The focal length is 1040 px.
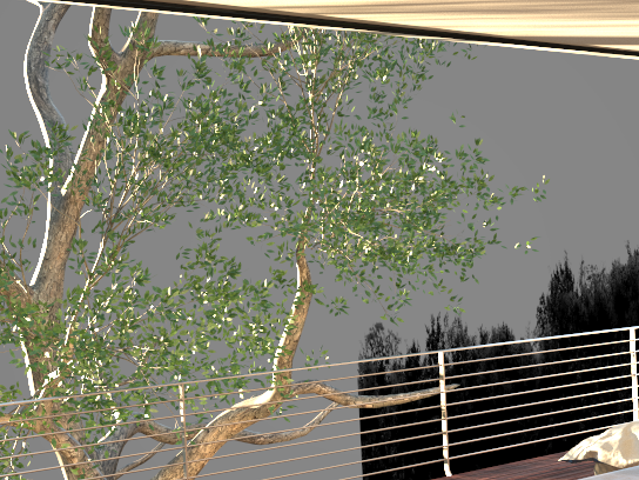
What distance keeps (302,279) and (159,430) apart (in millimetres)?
4917

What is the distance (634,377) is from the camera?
7.14 m

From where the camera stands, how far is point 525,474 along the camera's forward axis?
6.16 m

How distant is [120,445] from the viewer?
1407 centimetres

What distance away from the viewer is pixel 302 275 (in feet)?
36.6

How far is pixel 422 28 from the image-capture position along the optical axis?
507cm

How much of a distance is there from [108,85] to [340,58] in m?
4.39

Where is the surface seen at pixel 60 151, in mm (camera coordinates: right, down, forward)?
(-2111, -733, 9033)

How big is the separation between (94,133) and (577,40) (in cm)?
905

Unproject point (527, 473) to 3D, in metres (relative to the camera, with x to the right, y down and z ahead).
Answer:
(1.26, 1.42, 6.19)

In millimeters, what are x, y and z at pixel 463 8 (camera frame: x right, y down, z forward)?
(557, -895, 3996)

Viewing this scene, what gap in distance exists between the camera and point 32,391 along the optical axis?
13.5m

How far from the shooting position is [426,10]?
13.6 ft

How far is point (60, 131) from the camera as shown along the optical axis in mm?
8950

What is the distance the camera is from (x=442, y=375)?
6378mm
